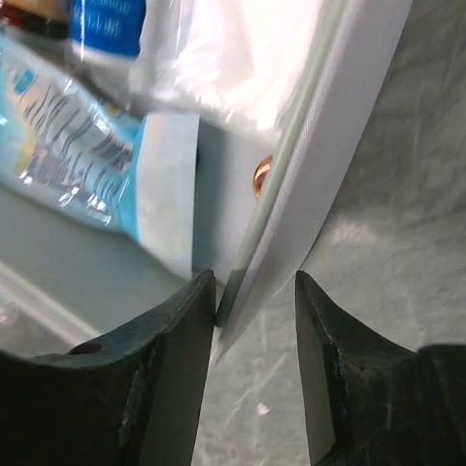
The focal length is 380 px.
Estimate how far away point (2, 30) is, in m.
0.20
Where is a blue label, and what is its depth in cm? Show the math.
Pixel: (103, 24)
Edge pixels: (71, 21), (141, 29)
Size in the image = √((141 - 71)² + (29 - 21)²) = 70 px
Real size ≈ 3.1 cm
Depth = focal length · real size / size in the image = 380 · 3.1 / 70 = 16.8 cm
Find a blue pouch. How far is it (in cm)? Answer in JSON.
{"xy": [47, 140], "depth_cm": 20.2}
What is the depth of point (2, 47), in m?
0.20
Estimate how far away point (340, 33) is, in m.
0.09
